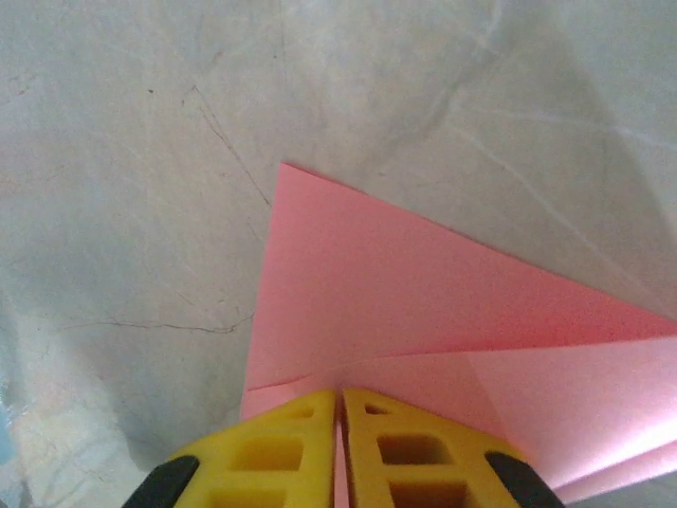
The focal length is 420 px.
What depth would a depth sensor at the camera report for pixel (485, 393) (inches)? 2.8
Find the distance between pixel (384, 316) and the camera. Report lengths in inches. 3.1
If I'm looking through this camera, how far away is pixel (73, 211) (inches)? 5.4
How far would I have to move to get from pixel (459, 313) to pixel (485, 393) in a straight line (inches)? 0.6
the depth at pixel (410, 61) (inches)? 2.5
which is nearer, pixel (459, 313) or pixel (73, 33) pixel (459, 313)
